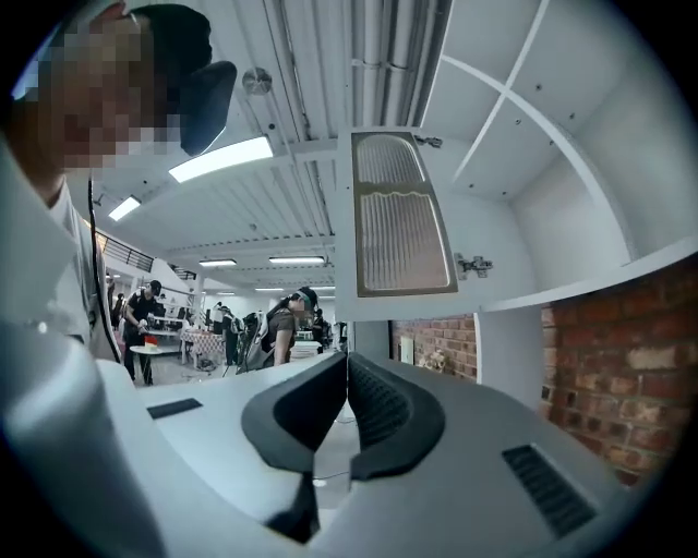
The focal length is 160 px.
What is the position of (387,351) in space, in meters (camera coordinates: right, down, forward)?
(0.536, 1.085, 2.203)

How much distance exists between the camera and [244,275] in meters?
4.119

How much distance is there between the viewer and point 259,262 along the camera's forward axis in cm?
381.4

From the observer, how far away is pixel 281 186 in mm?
1908

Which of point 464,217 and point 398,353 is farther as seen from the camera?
point 398,353

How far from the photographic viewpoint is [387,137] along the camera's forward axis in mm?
454

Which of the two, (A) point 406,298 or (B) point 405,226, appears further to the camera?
(B) point 405,226

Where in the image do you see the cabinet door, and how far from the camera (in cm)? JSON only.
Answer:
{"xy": [398, 213], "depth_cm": 36.5}

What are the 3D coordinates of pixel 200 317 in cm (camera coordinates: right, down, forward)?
(-448.1, 126.3, 385.4)

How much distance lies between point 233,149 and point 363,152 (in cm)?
131.3

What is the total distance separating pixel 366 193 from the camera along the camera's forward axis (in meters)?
0.388

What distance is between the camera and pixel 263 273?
4.129m

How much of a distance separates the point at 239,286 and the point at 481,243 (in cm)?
509.2

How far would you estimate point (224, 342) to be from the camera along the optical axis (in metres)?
3.612

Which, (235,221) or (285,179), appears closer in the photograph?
(285,179)

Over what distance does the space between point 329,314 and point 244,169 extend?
3873 mm

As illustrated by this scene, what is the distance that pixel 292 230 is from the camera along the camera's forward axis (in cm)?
297.0

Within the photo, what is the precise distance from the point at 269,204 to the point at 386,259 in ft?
8.212
